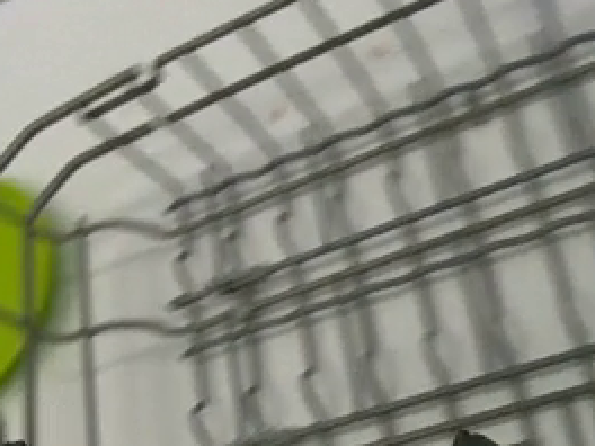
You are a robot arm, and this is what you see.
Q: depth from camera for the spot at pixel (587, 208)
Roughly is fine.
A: 0.38 m
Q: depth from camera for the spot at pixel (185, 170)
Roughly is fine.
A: 0.49 m
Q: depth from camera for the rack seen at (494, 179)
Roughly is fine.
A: 0.40 m
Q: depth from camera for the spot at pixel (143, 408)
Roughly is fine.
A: 0.44 m
